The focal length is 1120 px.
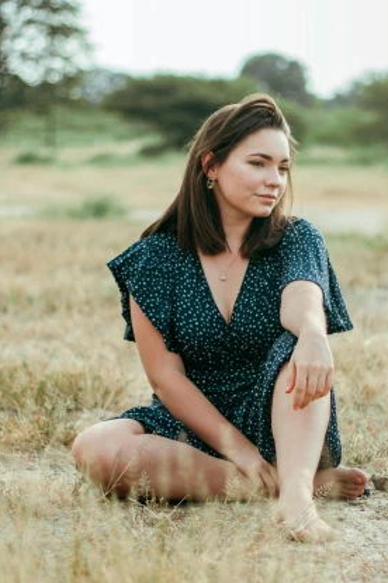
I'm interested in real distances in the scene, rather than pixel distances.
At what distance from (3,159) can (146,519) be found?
1140 inches

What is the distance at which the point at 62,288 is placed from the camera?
702 cm

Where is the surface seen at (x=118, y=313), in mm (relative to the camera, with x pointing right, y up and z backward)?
(-435, -131, -6489)

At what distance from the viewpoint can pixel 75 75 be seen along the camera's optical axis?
128 ft

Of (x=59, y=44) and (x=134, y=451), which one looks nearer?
(x=134, y=451)

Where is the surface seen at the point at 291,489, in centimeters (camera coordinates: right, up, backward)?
(26, -52, -293)

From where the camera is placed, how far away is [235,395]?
3.37m

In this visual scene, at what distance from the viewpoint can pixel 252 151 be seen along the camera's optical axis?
324cm

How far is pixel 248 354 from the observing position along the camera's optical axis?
339cm

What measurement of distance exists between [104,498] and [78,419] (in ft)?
4.28

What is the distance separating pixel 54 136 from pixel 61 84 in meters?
5.59

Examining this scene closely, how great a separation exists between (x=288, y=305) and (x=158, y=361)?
42cm

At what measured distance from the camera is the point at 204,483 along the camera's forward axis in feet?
10.6

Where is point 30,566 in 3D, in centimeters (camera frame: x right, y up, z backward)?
(-32, -55, -221)

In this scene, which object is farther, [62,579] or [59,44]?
[59,44]

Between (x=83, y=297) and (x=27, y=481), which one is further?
(x=83, y=297)

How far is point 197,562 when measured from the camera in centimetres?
227

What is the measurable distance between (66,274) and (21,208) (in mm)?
7672

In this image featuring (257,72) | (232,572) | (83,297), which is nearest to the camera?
(232,572)

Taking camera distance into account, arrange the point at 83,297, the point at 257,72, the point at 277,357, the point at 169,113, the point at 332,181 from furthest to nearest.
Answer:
the point at 257,72 > the point at 169,113 > the point at 332,181 > the point at 83,297 > the point at 277,357

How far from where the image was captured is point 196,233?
3369mm

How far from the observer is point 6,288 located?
22.8 ft

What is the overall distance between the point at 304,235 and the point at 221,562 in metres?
1.30
